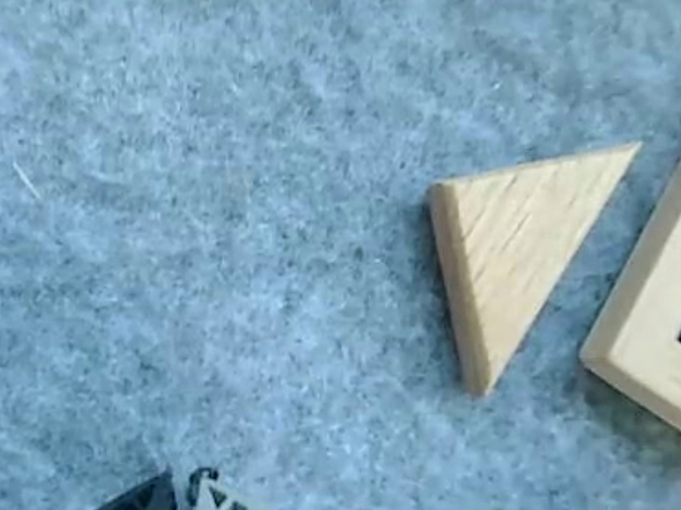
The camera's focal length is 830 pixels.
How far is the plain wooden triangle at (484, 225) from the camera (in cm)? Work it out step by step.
Physical size ≈ 2.4 cm
Endpoints: (430, 192), (562, 272)
Apparent size = √((562 - 430)² + (272 - 192)²) = 154 px
Depth = focal length · physical size / apparent size = 830 · 2.4 / 154 = 12.9 cm
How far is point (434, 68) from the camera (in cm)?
13.5
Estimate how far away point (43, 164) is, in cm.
12.5
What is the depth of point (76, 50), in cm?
12.6
